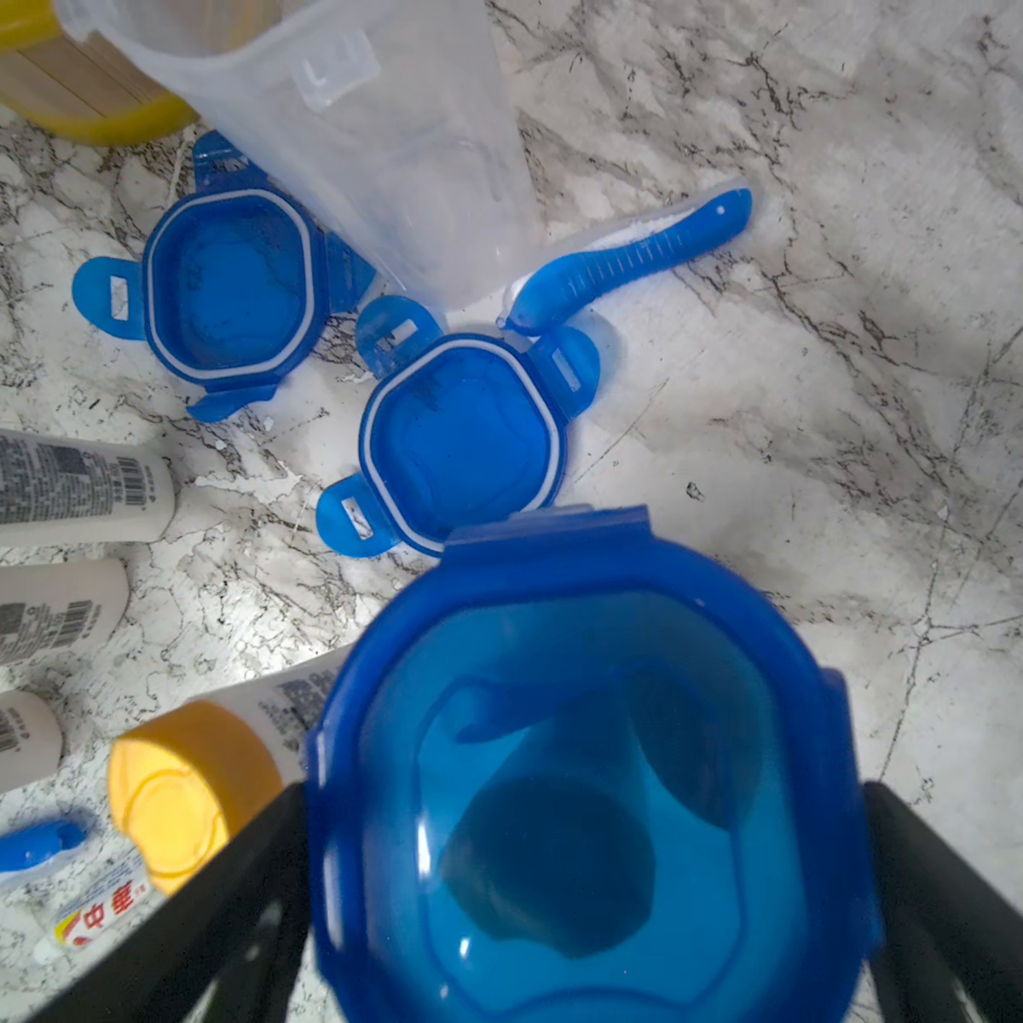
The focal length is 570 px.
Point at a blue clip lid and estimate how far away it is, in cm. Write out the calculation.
Location: (242, 279)
Edge pixels: (156, 226), (302, 360)
Apparent span = sqrt((302 - 156)^2 + (360 - 226)^2) = 198 px
True span ≈ 8.7 cm
Distance = focal length * true span / apparent span = 570 * 8.7 / 198 = 25.0 cm
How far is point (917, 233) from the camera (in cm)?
23.4
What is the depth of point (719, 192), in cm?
23.5
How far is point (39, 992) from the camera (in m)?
0.25
